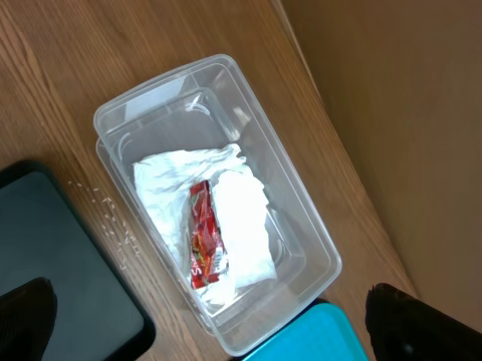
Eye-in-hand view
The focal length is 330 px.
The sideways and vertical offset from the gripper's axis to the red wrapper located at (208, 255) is 0.7 cm left and 19.2 cm down.
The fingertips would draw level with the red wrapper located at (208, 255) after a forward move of 25.8 cm.
